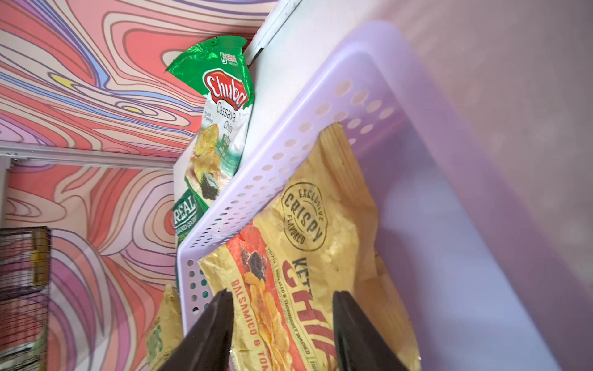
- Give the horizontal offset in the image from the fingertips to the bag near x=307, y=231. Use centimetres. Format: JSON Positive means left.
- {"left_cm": -1.3}
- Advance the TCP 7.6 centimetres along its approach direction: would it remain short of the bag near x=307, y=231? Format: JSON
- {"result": false}
